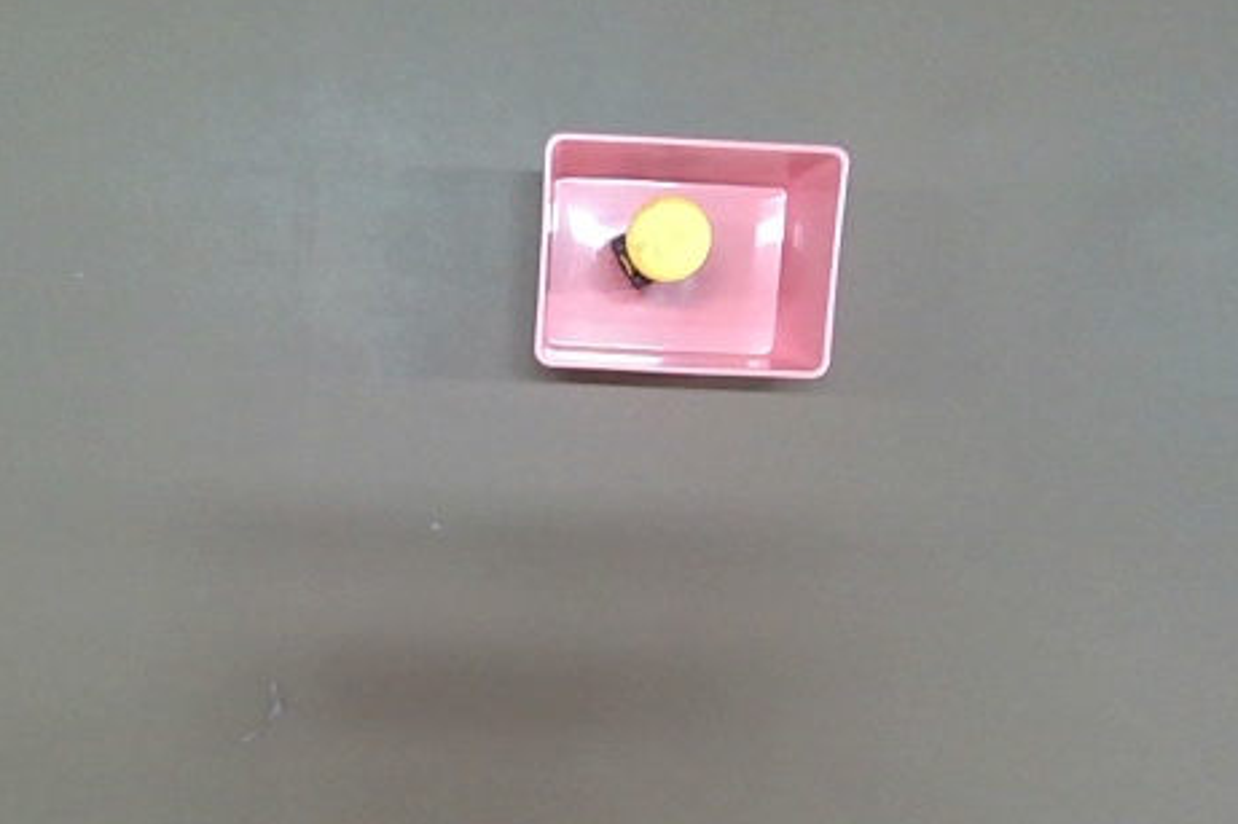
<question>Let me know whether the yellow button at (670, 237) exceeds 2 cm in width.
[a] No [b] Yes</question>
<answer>b</answer>
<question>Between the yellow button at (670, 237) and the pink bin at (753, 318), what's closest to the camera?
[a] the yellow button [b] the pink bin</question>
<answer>a</answer>
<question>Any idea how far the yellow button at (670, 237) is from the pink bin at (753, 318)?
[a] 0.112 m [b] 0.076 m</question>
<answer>a</answer>
